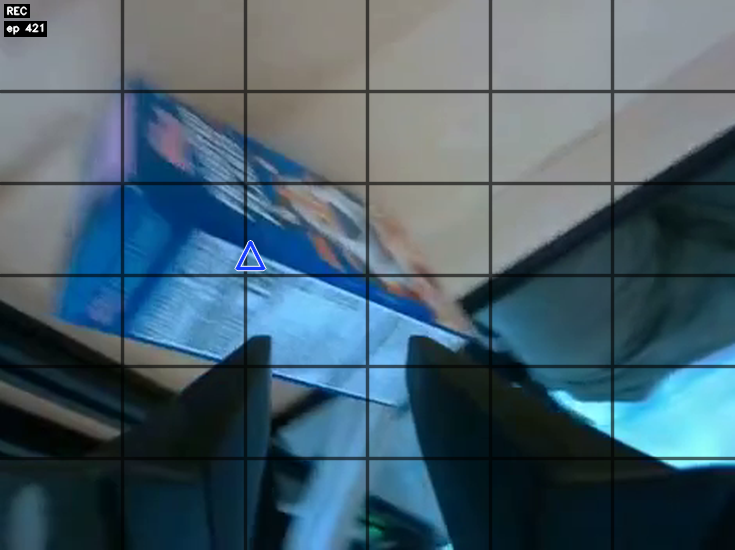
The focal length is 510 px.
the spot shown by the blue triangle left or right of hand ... left
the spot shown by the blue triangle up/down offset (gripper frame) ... 18 mm up
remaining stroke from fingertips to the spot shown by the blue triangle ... 19 mm
